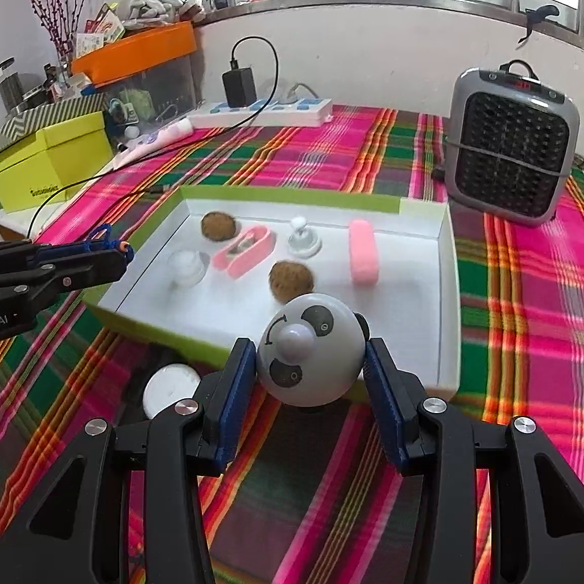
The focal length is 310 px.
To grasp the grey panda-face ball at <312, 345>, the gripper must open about 4.4 centimetres.
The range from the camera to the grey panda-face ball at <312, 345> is 10.8 centimetres.
